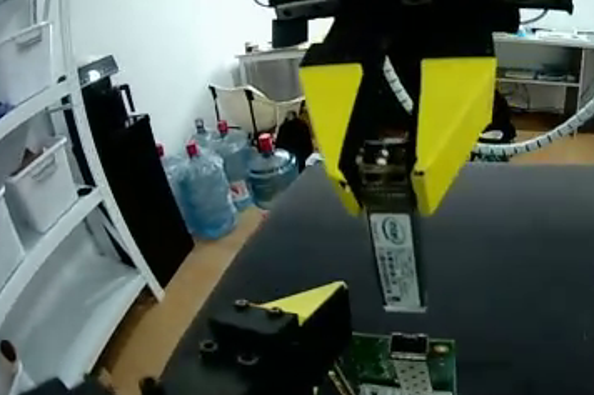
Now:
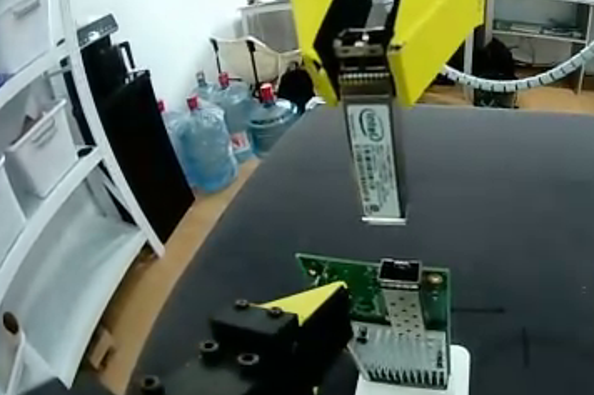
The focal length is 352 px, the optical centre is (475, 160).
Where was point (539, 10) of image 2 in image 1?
[533, 56]
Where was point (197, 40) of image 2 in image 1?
[196, 85]
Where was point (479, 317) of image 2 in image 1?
[485, 371]
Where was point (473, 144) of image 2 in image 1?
[471, 200]
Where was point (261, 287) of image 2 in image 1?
hidden
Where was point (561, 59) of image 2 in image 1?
[557, 105]
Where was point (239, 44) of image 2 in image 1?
[238, 92]
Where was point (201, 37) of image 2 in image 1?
[199, 82]
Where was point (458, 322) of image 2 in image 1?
[463, 378]
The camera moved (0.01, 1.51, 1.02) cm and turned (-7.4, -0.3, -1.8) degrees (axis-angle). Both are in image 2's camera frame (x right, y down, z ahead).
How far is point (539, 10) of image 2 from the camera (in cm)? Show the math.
Same point in image 1: (533, 56)
Lens distortion: too large to triangulate
Estimated depth: about 247.7 cm
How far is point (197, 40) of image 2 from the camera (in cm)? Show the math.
Same point in image 1: (196, 85)
Lens distortion: too large to triangulate
Estimated depth: about 163.8 cm
